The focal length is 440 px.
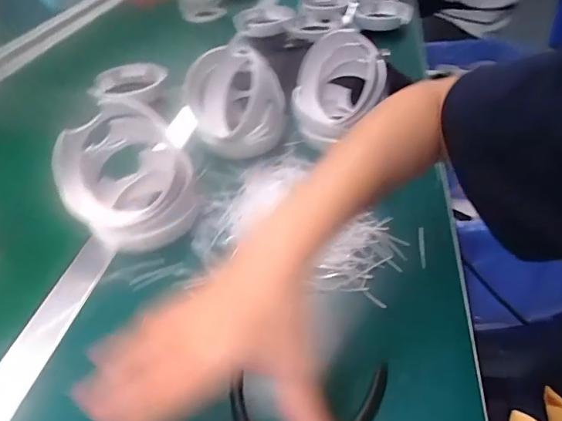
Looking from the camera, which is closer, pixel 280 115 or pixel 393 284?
pixel 393 284

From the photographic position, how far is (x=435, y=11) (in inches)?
52.19

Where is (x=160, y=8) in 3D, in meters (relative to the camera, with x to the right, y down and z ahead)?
(-0.299, -0.506, 1.103)

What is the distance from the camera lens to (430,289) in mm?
391

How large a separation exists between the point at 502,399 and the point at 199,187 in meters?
0.383

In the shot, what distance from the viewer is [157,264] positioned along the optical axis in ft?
1.479

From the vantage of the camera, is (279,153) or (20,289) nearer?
(279,153)

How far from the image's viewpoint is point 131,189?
530 millimetres

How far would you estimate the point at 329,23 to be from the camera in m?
0.915

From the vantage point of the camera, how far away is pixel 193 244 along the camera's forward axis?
46.2cm

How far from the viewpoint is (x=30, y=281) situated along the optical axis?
841 millimetres

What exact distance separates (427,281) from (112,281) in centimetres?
30.2

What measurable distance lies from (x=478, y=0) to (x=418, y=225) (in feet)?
3.697

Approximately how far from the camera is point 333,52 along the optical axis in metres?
0.580

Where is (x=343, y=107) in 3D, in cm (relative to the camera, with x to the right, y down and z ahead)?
(9.4, -15.4, 64.9)

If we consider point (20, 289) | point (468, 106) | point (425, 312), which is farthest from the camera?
point (20, 289)

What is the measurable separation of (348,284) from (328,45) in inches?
12.90

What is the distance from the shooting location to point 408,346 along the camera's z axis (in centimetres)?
36.0

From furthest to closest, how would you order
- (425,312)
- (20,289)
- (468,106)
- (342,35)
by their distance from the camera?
(20,289)
(342,35)
(425,312)
(468,106)

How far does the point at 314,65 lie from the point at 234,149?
16.7cm

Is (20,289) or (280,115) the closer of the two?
(280,115)

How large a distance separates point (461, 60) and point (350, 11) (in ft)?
1.797

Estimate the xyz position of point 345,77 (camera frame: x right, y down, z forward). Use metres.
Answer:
(0.092, -0.190, 0.619)
